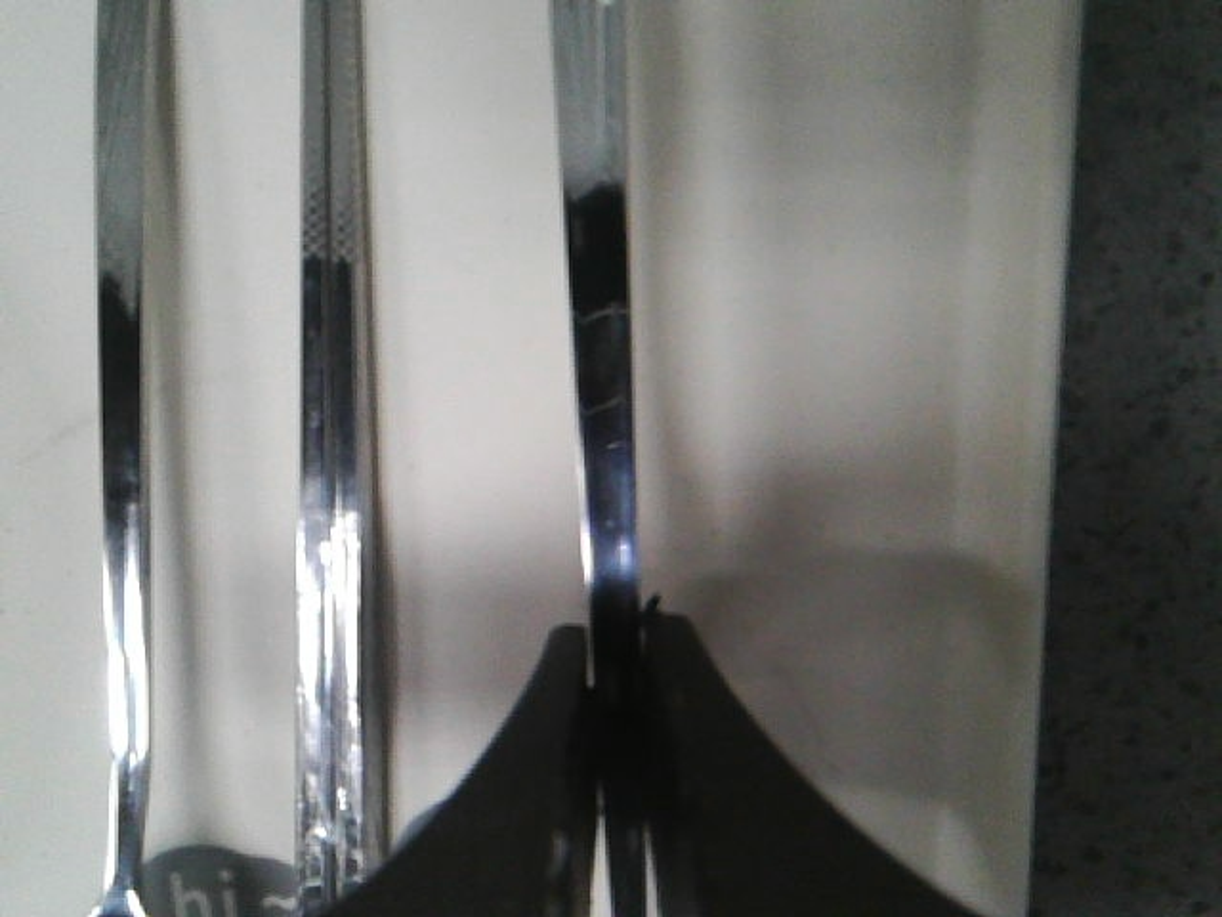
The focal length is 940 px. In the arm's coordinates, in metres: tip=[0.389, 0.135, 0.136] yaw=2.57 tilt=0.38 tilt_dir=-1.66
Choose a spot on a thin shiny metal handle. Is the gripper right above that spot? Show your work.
Thin shiny metal handle: pixel (340, 803)
Spot straight below the gripper: (650, 658)
Offset right in the picture ≈ -0.048 m
Offset up in the picture ≈ -0.024 m
Picture right, in the arm's axes = (cos(yaw), sin(yaw)) = (cos(2.57), sin(2.57)) = (-0.841, 0.541)
Picture up, in the arm's axes = (-sin(yaw), cos(yaw)) = (-0.541, -0.841)
Move = offset right × picture right + offset up × picture up = -0.048 × (-0.841, 0.541) + (-0.024) × (-0.541, -0.841) = (0.053, -0.006) m
Target = tip + move = (0.389, 0.135) + (0.053, -0.006) = (0.442, 0.129) m
Distance to move = √(0.053² + (-0.006)²) = 0.053 m
Lined up (within 0.02 m)? 0.053 ≥ 0.02, so no
